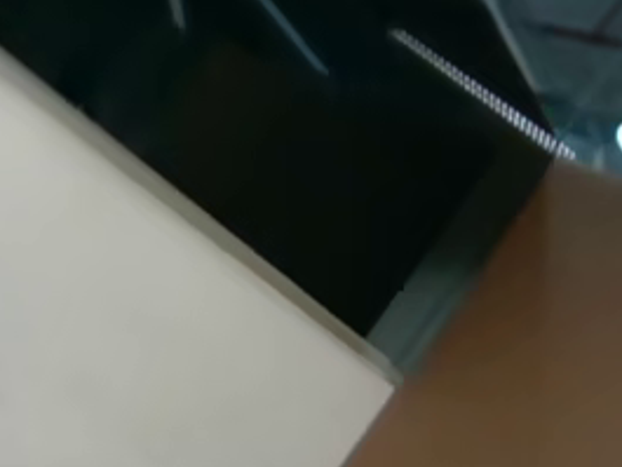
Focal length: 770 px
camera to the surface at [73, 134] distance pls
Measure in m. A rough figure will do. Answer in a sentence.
The surface at [73, 134] appears at a camera distance of 0.66 metres.
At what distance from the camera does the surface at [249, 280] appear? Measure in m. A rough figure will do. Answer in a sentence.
Measured from the camera, the surface at [249, 280] is 0.87 metres away.
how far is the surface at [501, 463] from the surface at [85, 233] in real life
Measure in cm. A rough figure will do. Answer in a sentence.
The direct distance between the surface at [85, 233] and the surface at [501, 463] works out to 64 centimetres.
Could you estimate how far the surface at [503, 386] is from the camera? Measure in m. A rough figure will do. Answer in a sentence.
In camera coordinates, the surface at [503, 386] has a depth of 1.08 metres.
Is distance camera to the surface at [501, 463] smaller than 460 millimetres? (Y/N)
N.
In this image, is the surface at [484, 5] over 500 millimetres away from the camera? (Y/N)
Y.
